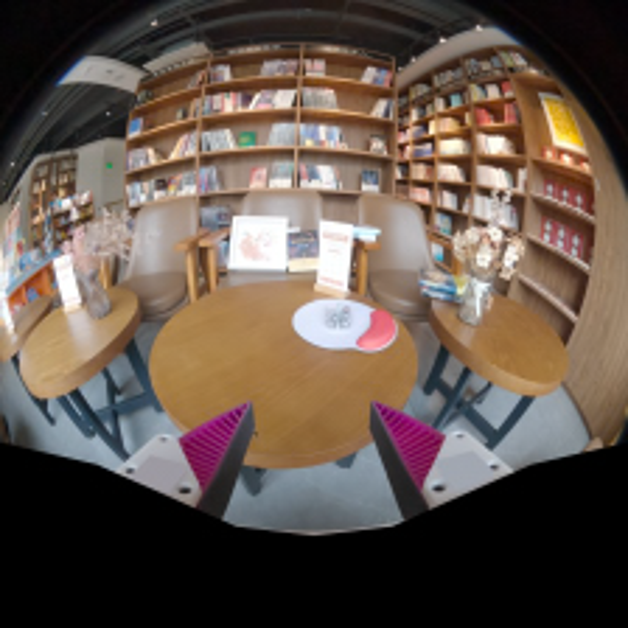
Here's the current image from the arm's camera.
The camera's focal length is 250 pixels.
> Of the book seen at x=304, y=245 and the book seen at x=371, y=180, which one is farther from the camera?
book seen at x=371, y=180
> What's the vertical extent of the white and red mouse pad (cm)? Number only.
1.9
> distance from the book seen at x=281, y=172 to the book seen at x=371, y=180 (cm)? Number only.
84.5
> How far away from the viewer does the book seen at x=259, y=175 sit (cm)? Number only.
203.6
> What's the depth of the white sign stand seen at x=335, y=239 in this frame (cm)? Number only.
67.9
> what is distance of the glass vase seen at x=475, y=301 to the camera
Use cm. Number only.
59.8
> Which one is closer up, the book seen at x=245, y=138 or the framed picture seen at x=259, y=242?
framed picture
